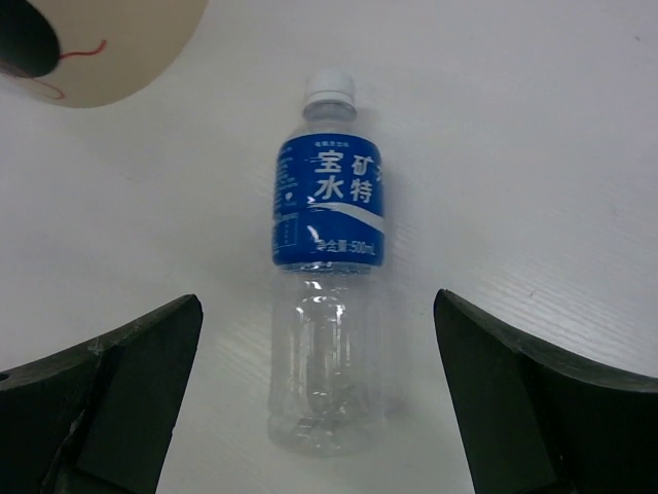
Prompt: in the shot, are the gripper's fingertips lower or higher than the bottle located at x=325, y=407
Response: higher

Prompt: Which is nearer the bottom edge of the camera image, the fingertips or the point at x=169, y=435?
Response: the point at x=169, y=435

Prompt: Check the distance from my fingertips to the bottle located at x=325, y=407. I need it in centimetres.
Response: 13.1 centimeters

